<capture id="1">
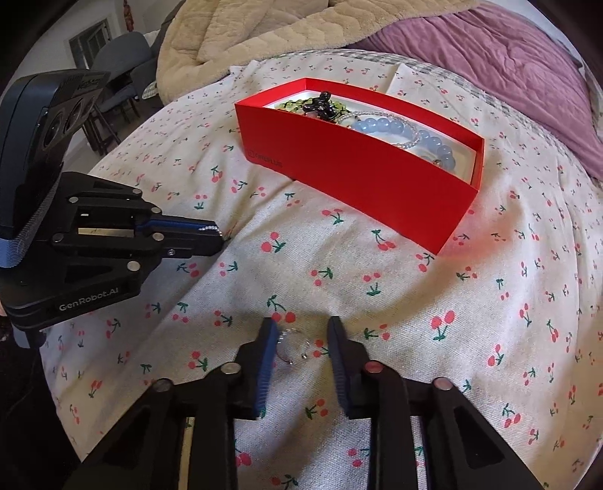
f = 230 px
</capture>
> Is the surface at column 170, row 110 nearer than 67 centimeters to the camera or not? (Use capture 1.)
yes
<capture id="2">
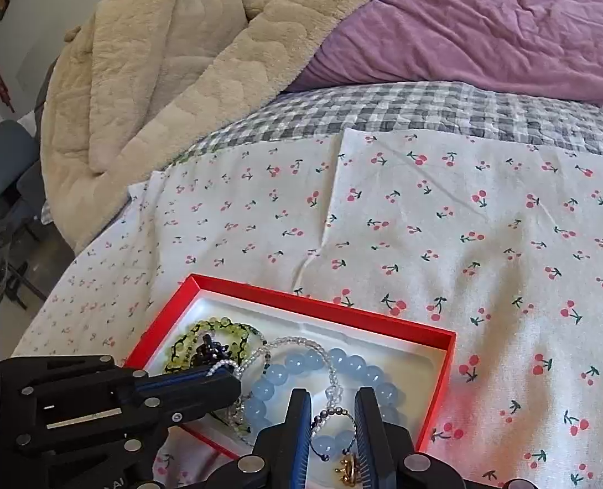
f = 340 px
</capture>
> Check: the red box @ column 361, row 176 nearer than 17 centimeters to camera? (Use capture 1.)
yes
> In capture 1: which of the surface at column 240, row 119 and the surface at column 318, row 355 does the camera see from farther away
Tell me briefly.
It's the surface at column 240, row 119.
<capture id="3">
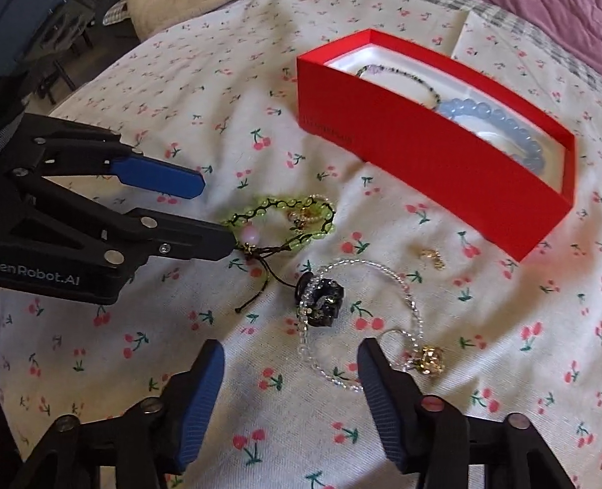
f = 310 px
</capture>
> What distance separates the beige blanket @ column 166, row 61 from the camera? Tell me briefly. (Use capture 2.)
About 65.7 centimeters.
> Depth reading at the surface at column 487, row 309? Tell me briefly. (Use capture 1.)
The depth is 9.8 centimeters.
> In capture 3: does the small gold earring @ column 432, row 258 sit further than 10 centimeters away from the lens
yes
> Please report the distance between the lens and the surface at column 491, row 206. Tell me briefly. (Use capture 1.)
That's 14.1 centimeters.
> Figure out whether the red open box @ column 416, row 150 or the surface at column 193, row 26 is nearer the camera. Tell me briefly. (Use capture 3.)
The nearer one is the red open box @ column 416, row 150.
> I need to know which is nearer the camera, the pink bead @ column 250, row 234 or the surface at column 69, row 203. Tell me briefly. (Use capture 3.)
The surface at column 69, row 203 is nearer.
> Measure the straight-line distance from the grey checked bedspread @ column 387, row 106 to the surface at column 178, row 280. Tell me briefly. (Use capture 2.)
Estimated: 29.6 centimeters.
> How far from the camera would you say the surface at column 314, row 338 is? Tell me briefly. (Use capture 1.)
About 11.2 centimeters.
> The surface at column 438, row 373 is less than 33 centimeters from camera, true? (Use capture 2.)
yes
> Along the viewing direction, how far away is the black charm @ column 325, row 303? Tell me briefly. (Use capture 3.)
I'd say 13.5 centimeters.
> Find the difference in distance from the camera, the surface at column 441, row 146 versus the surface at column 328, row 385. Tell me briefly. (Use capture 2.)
About 12.8 centimeters further away.
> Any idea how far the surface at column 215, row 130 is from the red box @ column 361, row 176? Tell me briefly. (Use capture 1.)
That's roughly 18.6 centimeters.
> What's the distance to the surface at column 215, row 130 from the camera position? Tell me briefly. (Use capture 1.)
Roughly 21.5 centimeters from the viewpoint.
